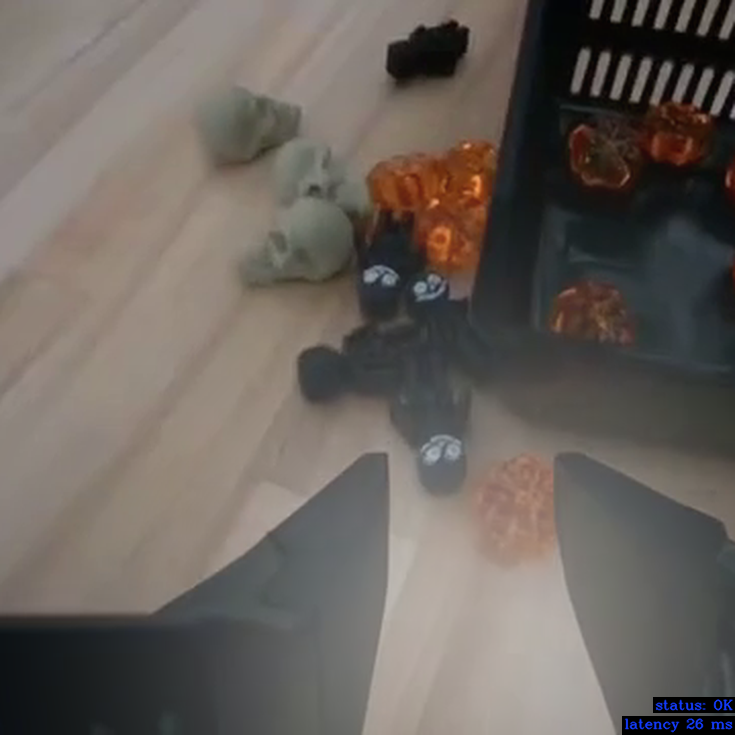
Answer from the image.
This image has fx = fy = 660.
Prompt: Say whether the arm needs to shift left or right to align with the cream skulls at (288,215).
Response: left

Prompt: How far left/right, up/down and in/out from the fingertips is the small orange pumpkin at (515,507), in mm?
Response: right by 10 millimeters, down by 26 millimeters and forward by 37 millimeters

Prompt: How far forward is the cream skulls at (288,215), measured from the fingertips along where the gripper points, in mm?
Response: around 90 millimeters

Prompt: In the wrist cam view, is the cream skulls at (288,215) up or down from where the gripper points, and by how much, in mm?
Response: up by 34 millimeters

